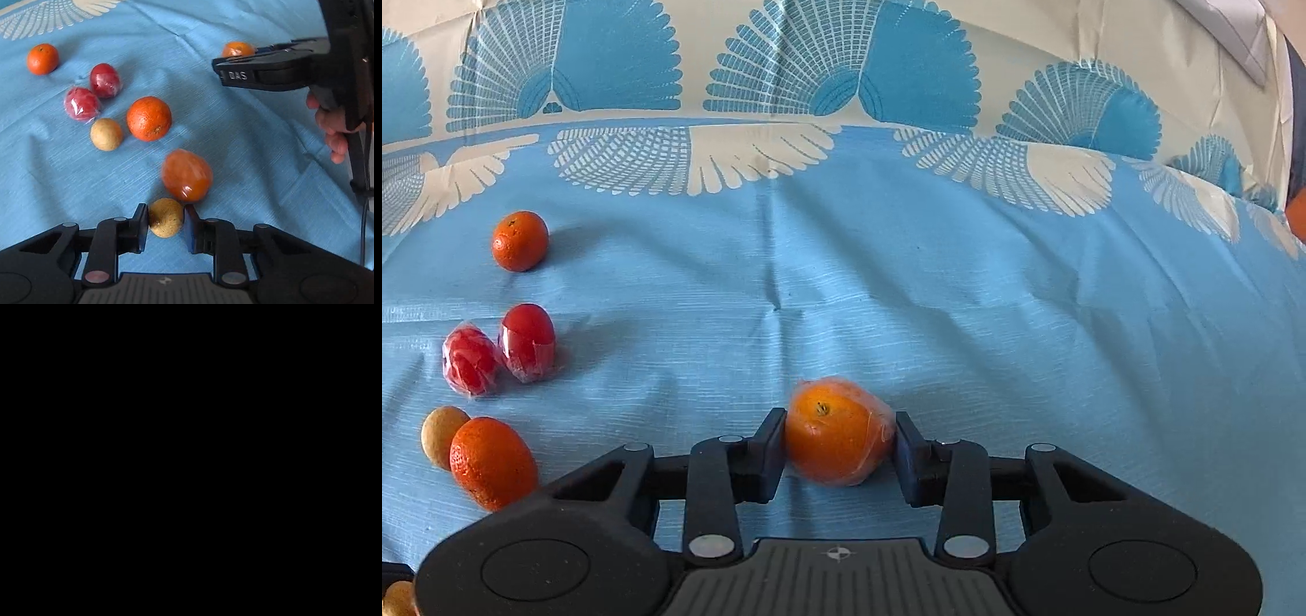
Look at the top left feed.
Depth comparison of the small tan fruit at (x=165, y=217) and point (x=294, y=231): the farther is point (x=294, y=231).
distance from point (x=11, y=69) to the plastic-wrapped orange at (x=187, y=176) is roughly 24.8 centimeters
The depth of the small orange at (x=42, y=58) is 19.7 centimeters.
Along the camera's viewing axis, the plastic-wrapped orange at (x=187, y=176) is 16.0 centimeters out.
